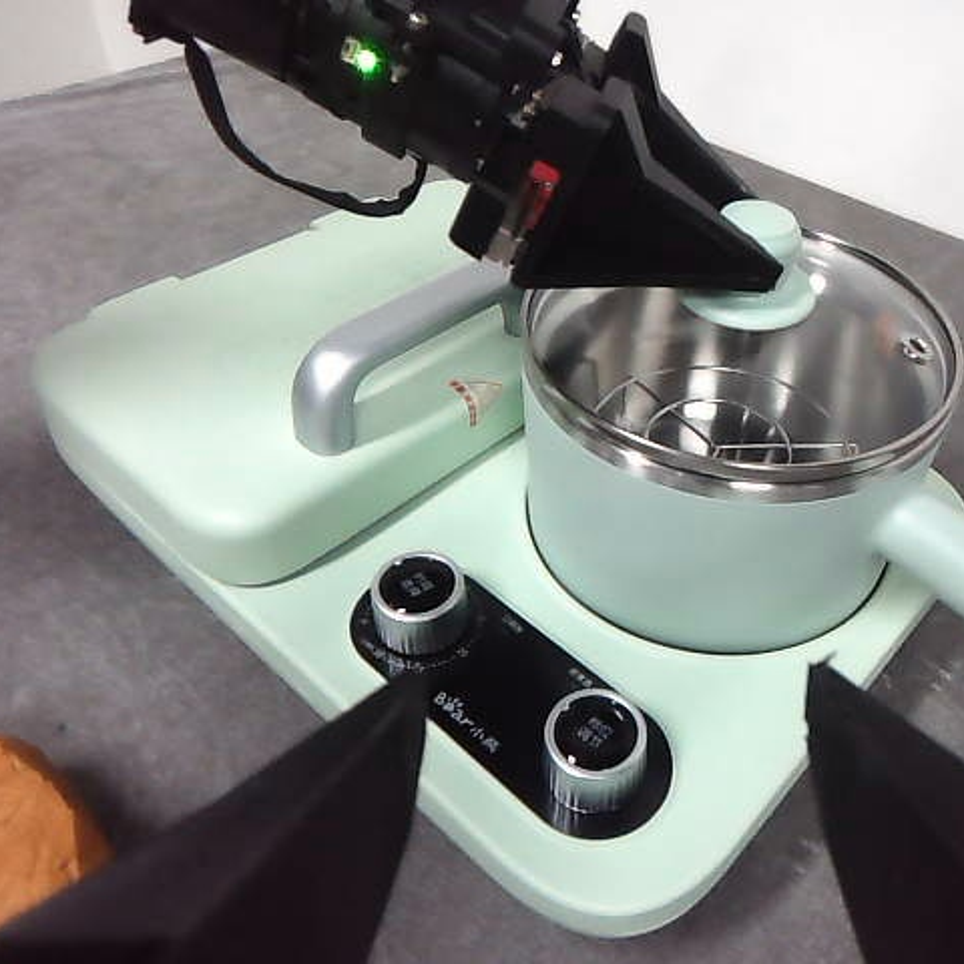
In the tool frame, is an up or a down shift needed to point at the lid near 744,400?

down

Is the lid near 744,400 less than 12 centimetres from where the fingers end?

no

